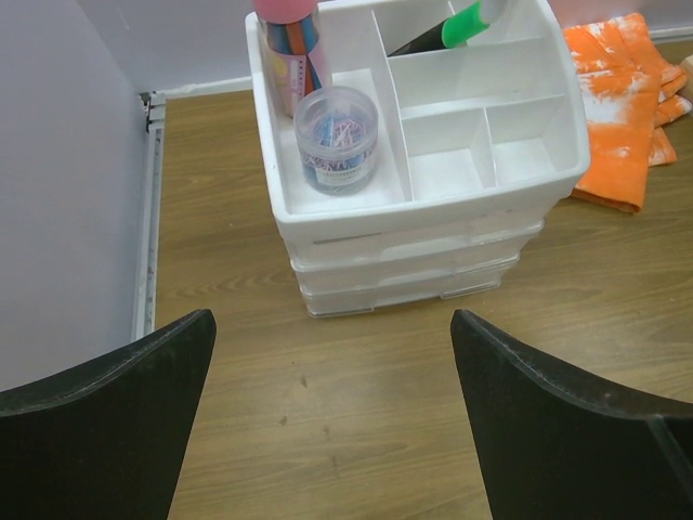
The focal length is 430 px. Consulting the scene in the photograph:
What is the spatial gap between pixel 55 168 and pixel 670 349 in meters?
0.708

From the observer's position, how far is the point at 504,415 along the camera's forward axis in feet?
0.332

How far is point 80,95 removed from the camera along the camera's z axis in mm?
508

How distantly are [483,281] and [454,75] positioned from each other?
0.237 m

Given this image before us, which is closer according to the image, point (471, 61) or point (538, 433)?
point (538, 433)

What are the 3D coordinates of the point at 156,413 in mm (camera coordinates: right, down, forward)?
(-49, 37, 106)

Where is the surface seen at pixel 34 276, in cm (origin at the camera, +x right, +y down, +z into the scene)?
(-29.5, 1.1, 39.2)

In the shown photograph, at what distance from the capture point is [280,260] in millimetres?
534

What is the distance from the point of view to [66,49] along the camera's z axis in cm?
49.4

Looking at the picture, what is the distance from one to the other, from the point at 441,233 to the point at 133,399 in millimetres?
293

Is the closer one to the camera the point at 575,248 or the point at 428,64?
the point at 428,64

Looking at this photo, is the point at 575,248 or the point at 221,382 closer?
the point at 221,382

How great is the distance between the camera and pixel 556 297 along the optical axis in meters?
0.507

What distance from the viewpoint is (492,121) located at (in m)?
0.321

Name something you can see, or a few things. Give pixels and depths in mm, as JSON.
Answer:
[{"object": "black green-capped marker", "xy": [457, 24], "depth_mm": 302}]

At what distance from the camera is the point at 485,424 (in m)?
0.115

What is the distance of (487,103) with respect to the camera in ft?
1.181

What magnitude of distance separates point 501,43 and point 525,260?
0.929 feet
